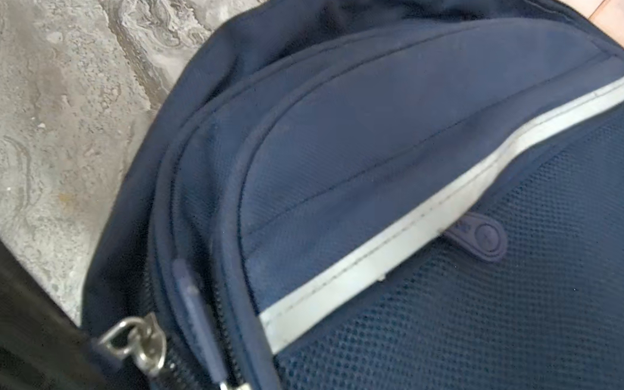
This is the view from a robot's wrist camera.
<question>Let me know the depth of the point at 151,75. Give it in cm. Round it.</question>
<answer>Maybe 26 cm.</answer>
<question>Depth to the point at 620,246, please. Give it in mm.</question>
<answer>I'd say 144 mm.</answer>
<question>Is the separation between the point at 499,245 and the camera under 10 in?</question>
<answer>Yes.</answer>
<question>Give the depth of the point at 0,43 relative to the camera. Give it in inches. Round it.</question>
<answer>Depth: 10 in.</answer>
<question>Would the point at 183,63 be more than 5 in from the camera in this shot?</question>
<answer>Yes.</answer>
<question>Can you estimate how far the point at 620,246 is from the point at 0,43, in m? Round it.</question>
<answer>It comes to 0.34 m.</answer>
